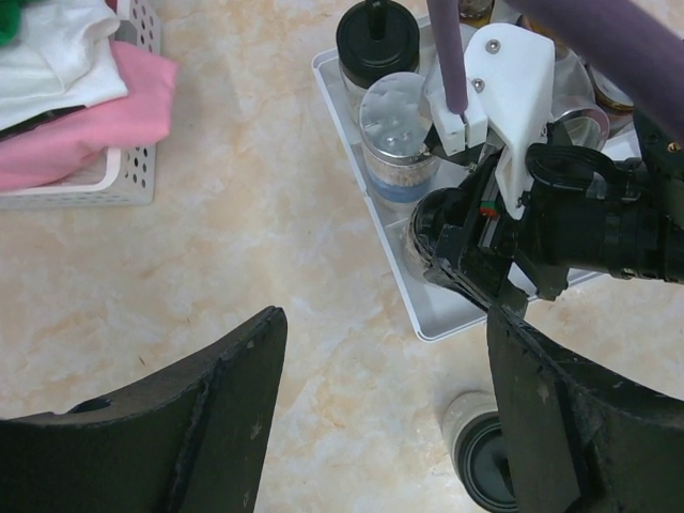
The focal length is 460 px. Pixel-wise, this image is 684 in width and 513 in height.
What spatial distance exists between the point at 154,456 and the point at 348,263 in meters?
0.37

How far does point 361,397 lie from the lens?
0.41 meters

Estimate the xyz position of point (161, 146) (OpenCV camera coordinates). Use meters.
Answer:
(-0.175, -0.108, 0.470)

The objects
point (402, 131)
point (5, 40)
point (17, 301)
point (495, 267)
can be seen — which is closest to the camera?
point (495, 267)

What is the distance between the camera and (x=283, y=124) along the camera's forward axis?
458mm

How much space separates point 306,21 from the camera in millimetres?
469

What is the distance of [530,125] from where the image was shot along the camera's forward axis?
185 millimetres

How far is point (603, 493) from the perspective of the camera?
67 mm

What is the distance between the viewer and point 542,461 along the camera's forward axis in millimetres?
93

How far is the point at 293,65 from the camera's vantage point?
465 mm

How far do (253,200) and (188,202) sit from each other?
0.06 metres

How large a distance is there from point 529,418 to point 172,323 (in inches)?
15.64

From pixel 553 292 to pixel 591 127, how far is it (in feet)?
0.48

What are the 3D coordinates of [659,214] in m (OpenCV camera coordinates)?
(0.137, -0.018, 0.186)

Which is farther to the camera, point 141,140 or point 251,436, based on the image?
point 141,140

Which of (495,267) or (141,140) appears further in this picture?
(141,140)

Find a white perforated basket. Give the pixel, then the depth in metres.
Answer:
(126,175), 0.412 metres

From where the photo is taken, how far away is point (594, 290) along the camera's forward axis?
401mm
